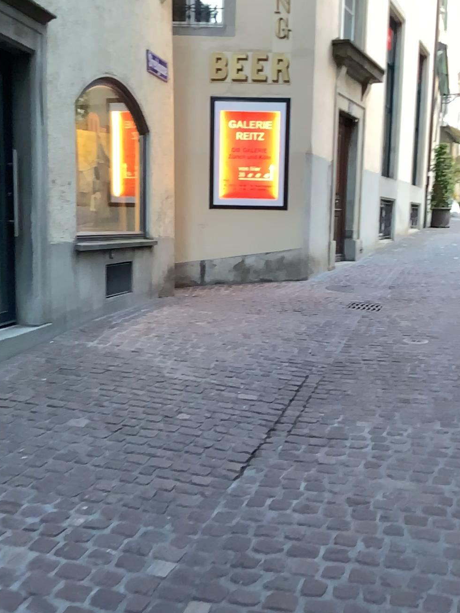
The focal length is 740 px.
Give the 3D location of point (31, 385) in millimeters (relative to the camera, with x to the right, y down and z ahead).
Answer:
(-1185, 474, 4479)

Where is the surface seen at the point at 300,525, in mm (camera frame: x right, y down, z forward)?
(273, 846, 2858)

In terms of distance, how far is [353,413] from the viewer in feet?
13.8

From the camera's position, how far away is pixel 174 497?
310 cm

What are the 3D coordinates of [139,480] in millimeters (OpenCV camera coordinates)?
(-392, 756, 3245)

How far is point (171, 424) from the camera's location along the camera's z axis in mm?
3982

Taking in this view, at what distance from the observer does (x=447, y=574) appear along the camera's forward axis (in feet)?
8.09

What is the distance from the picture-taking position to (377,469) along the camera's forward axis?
3389 millimetres

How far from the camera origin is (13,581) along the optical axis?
94.6 inches

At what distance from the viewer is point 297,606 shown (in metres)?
2.31

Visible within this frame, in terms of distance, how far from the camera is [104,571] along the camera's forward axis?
2507 mm

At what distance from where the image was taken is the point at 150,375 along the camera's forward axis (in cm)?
484
